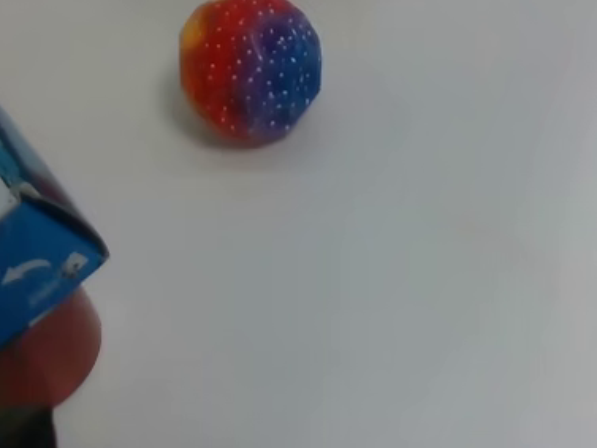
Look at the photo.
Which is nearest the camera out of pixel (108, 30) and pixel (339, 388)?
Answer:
Pixel (339, 388)
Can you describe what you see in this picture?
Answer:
A multicoloured ball with light dots sits on a plain whitish surface, with part of a blue box and a rounded reddish object at the left edge.
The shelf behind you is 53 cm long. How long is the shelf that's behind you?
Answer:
53 cm
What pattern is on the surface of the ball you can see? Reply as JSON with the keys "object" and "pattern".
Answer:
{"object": "ball", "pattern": "light dots"}
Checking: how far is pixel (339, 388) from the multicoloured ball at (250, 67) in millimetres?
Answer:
120 mm
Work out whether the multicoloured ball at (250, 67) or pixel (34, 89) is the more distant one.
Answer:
Pixel (34, 89)
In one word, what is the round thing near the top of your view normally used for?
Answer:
Play
